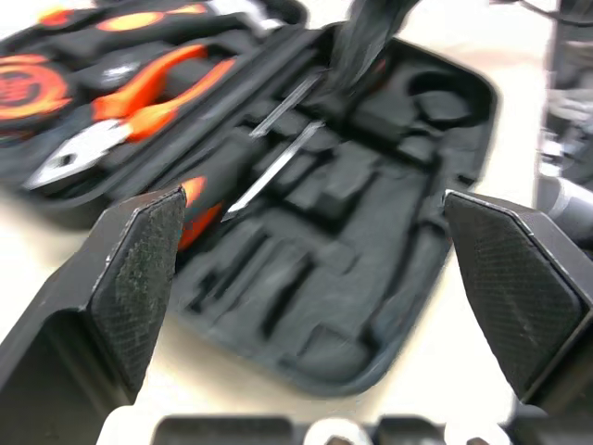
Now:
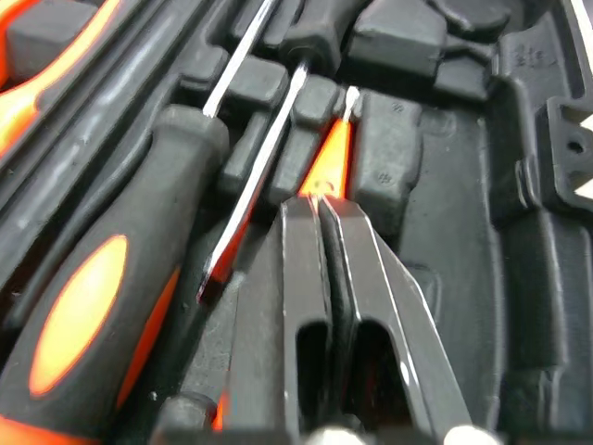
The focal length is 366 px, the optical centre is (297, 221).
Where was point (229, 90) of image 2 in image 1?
[271, 126]
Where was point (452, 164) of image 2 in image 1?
[394, 196]
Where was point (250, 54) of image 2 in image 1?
[291, 109]
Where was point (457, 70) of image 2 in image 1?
[417, 142]
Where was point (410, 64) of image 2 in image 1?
[385, 133]
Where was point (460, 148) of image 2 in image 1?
[403, 189]
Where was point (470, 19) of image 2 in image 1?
[436, 115]
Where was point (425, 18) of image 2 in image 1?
[403, 108]
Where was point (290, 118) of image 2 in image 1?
[302, 147]
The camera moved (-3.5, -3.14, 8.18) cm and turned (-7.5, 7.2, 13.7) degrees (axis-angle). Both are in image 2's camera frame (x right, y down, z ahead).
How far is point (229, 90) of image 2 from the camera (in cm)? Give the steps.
In image 1: (271, 126)
Lens distortion: small
Without the rotation = (271, 126) rotated by (7.5, -7.2, -13.7) degrees = (193, 86)
Disparity in x = 193 - 229 = -36 px
Pixels from centre = 193 - 297 = -104 px
Depth = (focal length * move right - pixels from centre * move ahead) / disparity = (366 * (-3.5) - (-104) * 8.18) / (-36) = (-1281 - (-850.72)) / (-36) = -430.28 / (-36) = 12.0 cm
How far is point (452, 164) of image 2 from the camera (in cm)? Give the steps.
In image 1: (394, 196)
Lens distortion: small
Without the rotation = (394, 196) rotated by (7.5, -7.2, -13.7) degrees = (334, 132)
Disparity in x = 334 - 452 = -118 px
Pixels from centre = 334 - 297 = 37 px
Depth = (focal length * move right - pixels from centre * move ahead) / disparity = (366 * (-3.5) - 37 * 8.18) / (-118) = (-1281 - 302.66) / (-118) = -1583.66 / (-118) = 13.4 cm
